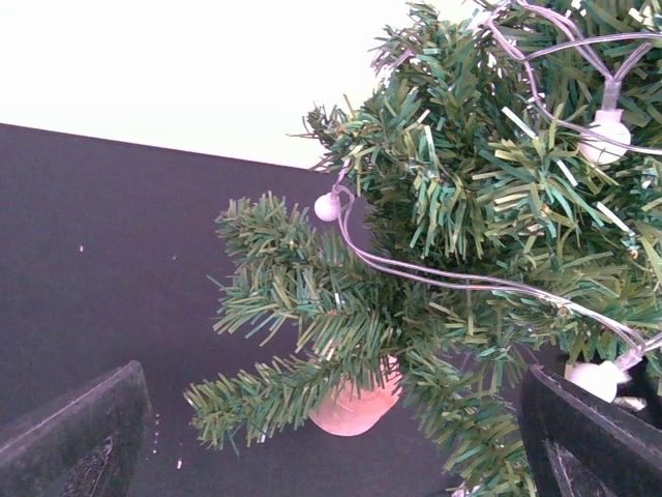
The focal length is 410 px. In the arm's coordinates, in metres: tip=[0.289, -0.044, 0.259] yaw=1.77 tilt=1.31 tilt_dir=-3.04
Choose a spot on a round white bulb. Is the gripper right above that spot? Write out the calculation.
Round white bulb: pixel (327, 206)
Going straight down, the gripper lands: below the image
Gap right in the image ≈ 0.011 m
Gap up in the image ≈ 0.139 m
Image right, in the arm's axes = (cos(yaw), sin(yaw)) = (cos(1.77), sin(1.77)) = (-0.198, 0.980)
Image up, in the arm's axes = (-sin(yaw), cos(yaw)) = (-0.980, -0.198)
Move = gap right × image right + gap up × image up = 0.011 × (-0.198, 0.980) + 0.139 × (-0.980, -0.198) = (-0.138, -0.017) m
Goal = tip + move = (0.289, -0.044) + (-0.138, -0.017) = (0.151, -0.061) m
Distance to move = √((-0.138)² + (-0.017)²) = 0.139 m
Lined up (within 0.02 m)? 0.139 ≥ 0.02, so no
